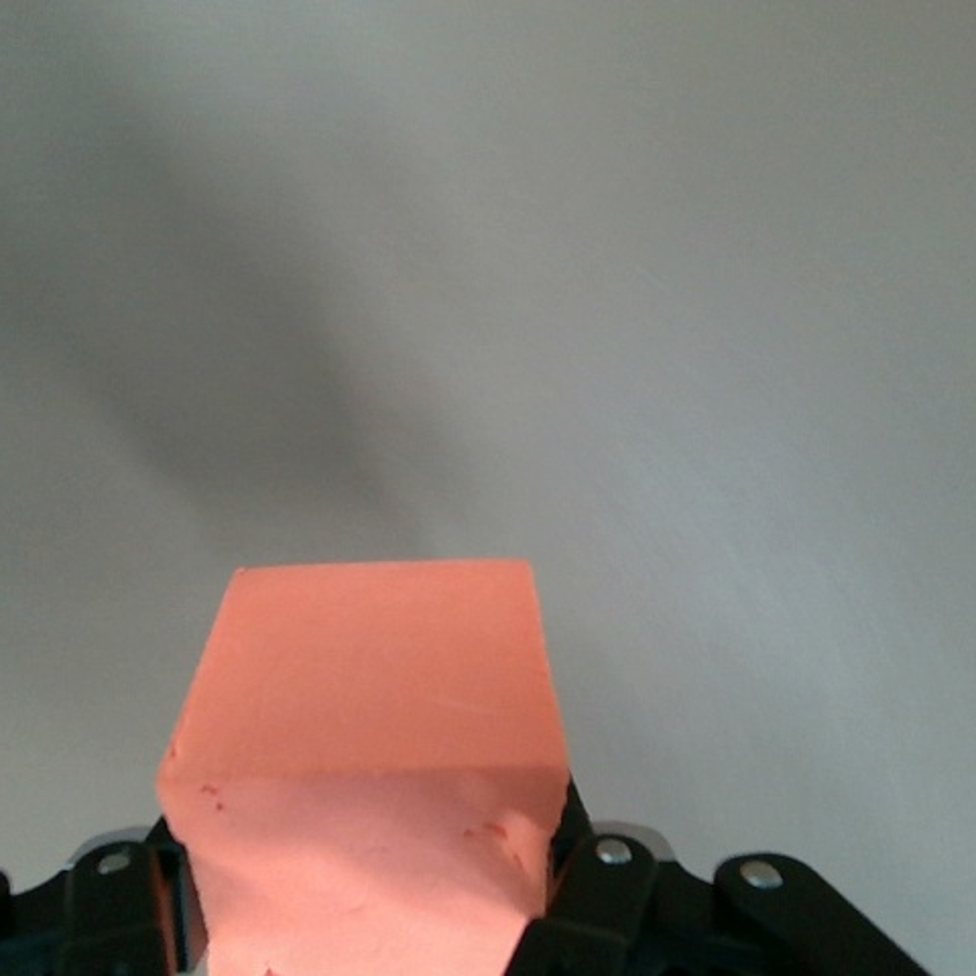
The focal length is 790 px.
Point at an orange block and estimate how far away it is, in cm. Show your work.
Pixel: (360, 783)
Opposite edges: (161, 768), (568, 768)
Apparent span = 568 - 161 = 407 px
Actual span ≈ 6.2 cm
Depth = focal length * actual span / apparent span = 790 * 6.2 / 407 = 12.0 cm
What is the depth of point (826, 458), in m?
0.287
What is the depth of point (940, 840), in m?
0.318
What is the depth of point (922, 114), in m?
0.259
